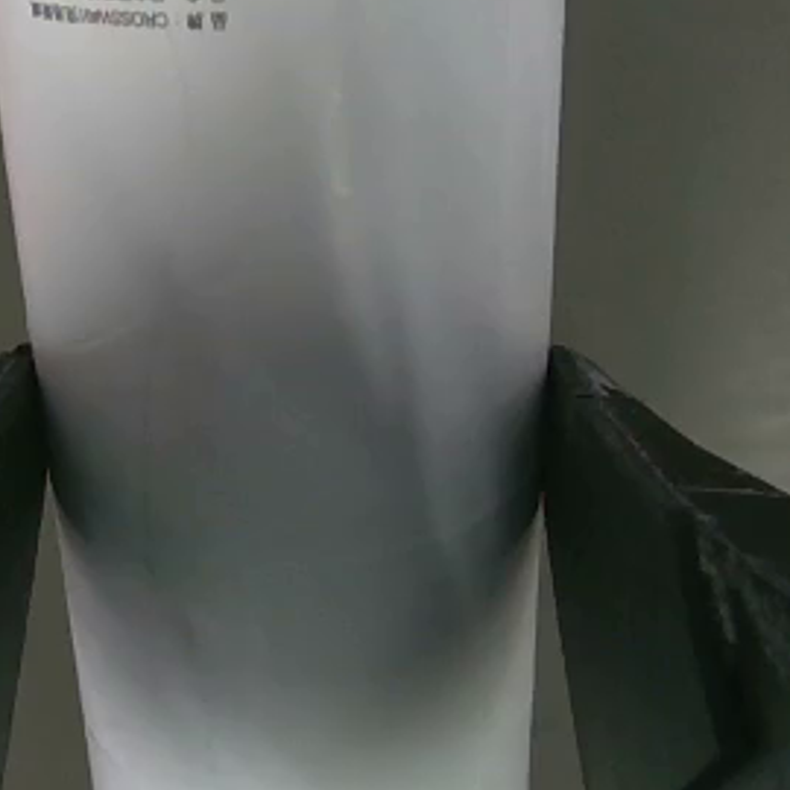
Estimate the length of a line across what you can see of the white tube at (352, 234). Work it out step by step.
True size ≈ 5.9 cm
Endpoints: (16, 234), (554, 234)
Size in the image = 554 - 16 = 538 px
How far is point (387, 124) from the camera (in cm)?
10.7
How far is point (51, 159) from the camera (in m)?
0.116
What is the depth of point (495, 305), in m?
0.120
